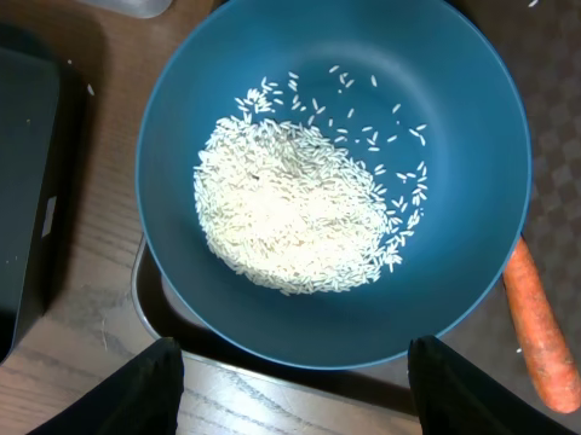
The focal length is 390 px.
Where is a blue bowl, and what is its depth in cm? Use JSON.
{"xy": [406, 41], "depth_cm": 21.4}
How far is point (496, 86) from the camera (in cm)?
20.0
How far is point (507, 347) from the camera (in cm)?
27.2
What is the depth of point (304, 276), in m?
0.246
